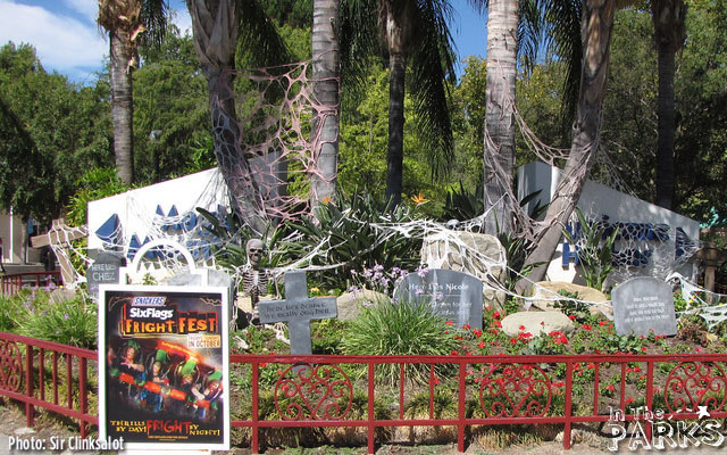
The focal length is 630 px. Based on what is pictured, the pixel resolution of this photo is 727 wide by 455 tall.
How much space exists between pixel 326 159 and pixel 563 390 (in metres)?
5.43

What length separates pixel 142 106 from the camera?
2517 cm

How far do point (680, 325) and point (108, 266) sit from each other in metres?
7.91

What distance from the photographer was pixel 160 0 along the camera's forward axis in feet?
47.0

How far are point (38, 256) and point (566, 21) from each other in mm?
32059

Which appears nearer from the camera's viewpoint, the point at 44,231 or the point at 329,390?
the point at 329,390

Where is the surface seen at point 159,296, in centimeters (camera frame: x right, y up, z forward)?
(-134, -45, 414)

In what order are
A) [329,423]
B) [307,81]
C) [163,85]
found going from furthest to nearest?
[163,85] → [307,81] → [329,423]

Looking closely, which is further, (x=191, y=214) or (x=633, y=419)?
(x=191, y=214)

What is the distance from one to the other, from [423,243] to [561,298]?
1.99 metres

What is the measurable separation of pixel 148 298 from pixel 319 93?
6.38 meters

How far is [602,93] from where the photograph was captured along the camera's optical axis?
9781 mm

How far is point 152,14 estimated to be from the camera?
14.3 metres

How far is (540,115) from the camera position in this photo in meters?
19.8

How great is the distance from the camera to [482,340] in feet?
23.6

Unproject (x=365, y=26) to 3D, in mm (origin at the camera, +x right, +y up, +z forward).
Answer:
(39, 4606, 14453)

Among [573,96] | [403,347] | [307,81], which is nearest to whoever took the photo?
[403,347]

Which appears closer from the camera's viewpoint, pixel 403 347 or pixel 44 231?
pixel 403 347

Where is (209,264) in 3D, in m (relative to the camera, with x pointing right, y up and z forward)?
(-2.35, -0.56, 9.59)

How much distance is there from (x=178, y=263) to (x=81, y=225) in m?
3.95

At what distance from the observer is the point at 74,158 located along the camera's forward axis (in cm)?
2367

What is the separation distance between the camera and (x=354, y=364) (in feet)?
21.3

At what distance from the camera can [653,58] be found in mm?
18281
